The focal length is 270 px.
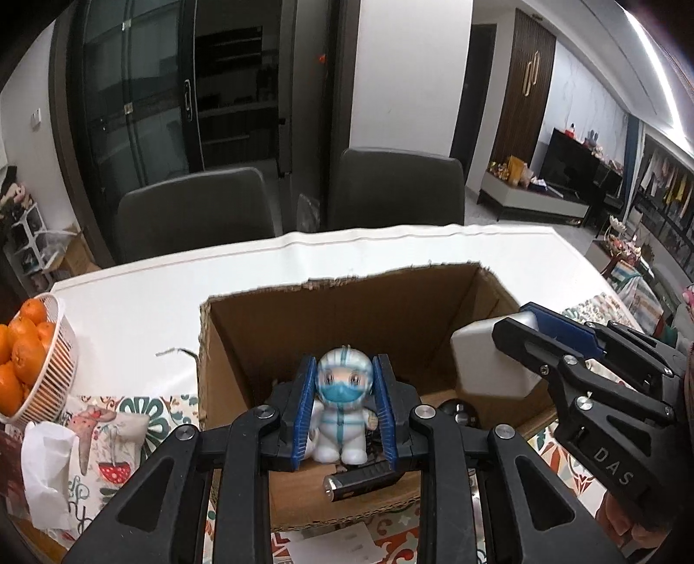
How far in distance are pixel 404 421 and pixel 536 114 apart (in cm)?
319.0

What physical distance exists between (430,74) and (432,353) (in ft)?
4.33

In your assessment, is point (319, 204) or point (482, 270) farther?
point (319, 204)

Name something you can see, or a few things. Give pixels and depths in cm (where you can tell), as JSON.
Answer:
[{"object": "tissue pouch", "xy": [82, 441]}, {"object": "open cardboard box", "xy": [338, 321], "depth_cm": 21.4}, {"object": "white table", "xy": [129, 303], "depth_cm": 34.4}, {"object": "blue mask", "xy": [343, 392], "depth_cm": 9.6}]

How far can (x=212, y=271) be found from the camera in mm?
409

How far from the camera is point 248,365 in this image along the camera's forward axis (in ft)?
0.75

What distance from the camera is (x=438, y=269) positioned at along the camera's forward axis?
204 millimetres

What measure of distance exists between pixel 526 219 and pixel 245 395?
2972mm

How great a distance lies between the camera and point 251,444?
62mm

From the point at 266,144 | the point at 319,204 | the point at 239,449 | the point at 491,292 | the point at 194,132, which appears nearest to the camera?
the point at 239,449

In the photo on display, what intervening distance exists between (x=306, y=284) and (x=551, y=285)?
0.54 meters

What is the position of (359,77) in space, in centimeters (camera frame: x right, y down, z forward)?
(6.8, -95.7, 88.6)

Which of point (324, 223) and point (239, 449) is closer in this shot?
point (239, 449)

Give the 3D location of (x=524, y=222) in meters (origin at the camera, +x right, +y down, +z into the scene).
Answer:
(1.899, -0.768, 2.270)

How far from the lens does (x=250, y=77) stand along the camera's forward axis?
205.8cm

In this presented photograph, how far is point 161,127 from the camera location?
861 millimetres

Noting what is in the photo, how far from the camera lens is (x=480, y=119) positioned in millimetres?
2063

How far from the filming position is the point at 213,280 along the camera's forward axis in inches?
15.51
